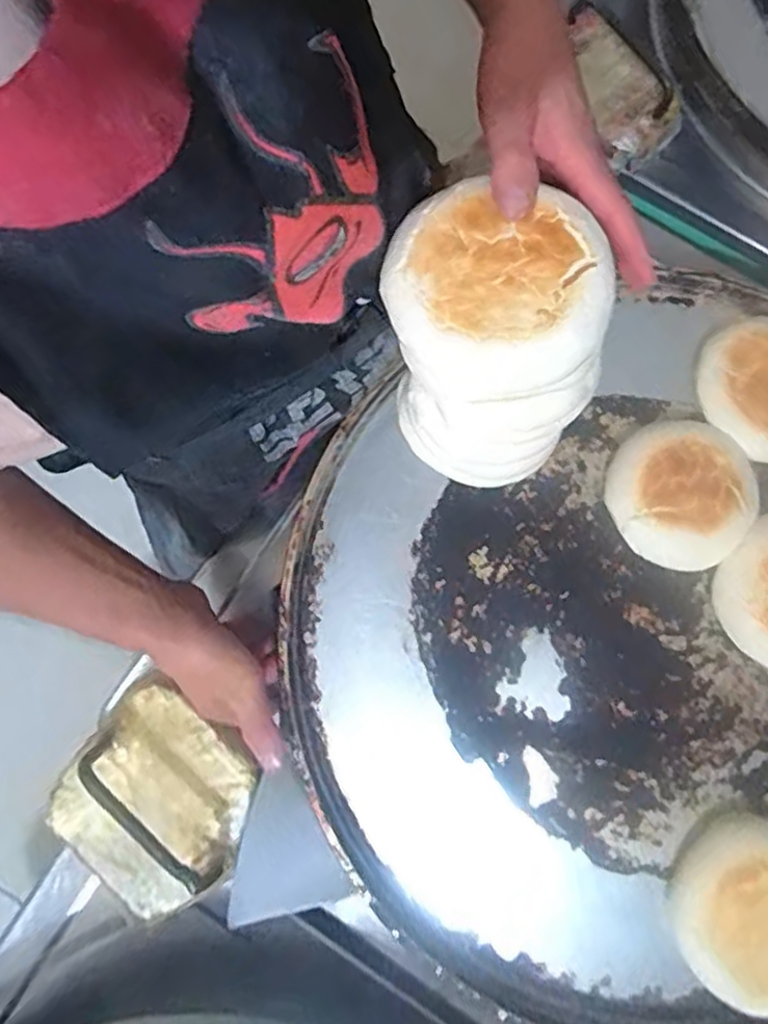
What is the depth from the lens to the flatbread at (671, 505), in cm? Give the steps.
Edge pixels: (603, 496), (758, 496)
Physical span across the view ≈ 12.1 cm
Span in the image = 758 - 603 = 155 px
Focal length ≈ 700 px
Distance = focal length · physical span / span in the image = 700 · 12.1 / 155 = 54.6 cm
